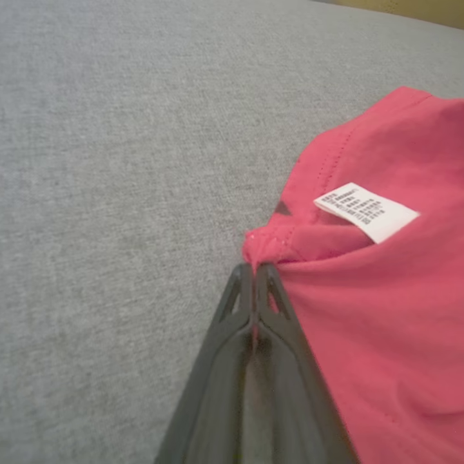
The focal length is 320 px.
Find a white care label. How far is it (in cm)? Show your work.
Pixel: (366, 211)
Edge pixels: (327, 193), (400, 229)
Apparent size = √((400 - 327)² + (229 - 193)²) = 81 px
Actual size ≈ 3.1 cm
Distance from the camera = focal length × actual size / apparent size = 320 × 3.1 / 81 = 12.2 cm
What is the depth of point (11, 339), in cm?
8.3
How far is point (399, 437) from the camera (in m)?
0.093
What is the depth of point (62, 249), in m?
0.098
